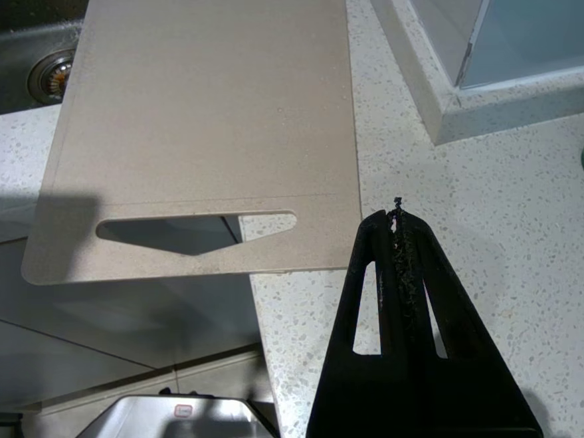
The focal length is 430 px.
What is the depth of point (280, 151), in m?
0.345
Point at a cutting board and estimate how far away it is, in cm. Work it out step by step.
Pixel: (204, 130)
Edges: (53, 143), (353, 126)
Apparent span = √((353 − 53)² + (143 − 126)²) = 300 px
Physical span ≈ 24.9 cm
Distance from the camera = focal length × physical span / apparent span = 430 × 24.9 / 300 = 35.7 cm
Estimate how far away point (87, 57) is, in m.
0.384
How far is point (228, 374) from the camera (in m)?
1.109
